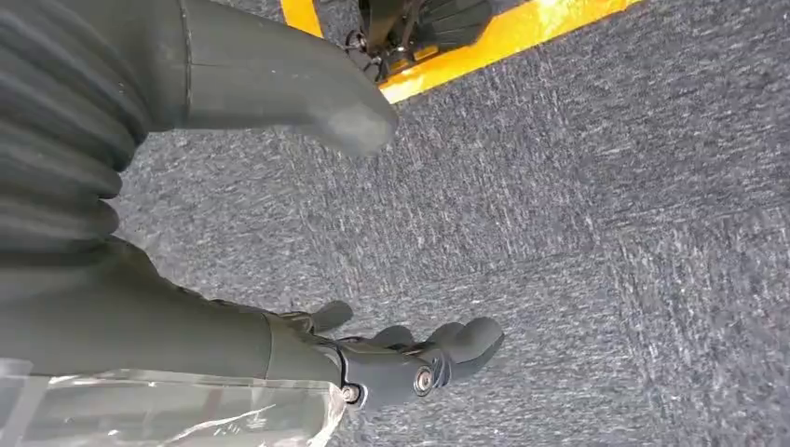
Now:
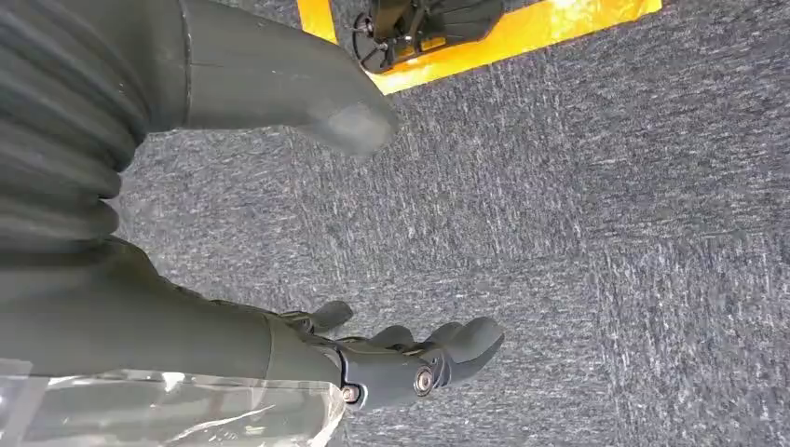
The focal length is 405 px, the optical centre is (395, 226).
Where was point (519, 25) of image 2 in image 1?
[509, 27]
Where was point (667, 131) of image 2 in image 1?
[669, 115]
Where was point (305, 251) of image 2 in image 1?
[315, 272]
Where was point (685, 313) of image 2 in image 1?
[709, 297]
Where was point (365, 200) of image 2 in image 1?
[372, 214]
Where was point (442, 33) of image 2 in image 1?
[434, 42]
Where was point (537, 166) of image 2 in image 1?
[541, 163]
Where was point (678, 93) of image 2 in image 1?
[675, 77]
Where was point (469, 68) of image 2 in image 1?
[464, 73]
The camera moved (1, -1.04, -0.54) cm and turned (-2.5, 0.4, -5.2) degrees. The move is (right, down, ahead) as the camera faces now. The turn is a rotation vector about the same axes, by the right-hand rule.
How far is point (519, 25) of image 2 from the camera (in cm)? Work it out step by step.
Match in image 1: (509, 27)
Lens distortion: small
With the camera's turn undone = (509, 27) rotated by (2.5, -0.4, 5.2) degrees = (527, 16)
Disparity in y = 16 − 25 = -9 px, too small to triangulate
Depth ≈ 57.5 cm
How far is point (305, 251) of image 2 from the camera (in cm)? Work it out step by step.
Match in image 1: (315, 272)
Lens distortion: small
With the camera's turn undone = (315, 272) rotated by (2.5, -0.4, 5.2) degrees = (309, 247)
Disparity in x = 309 − 305 = 4 px, too small to triangulate
Depth ≈ 79.0 cm
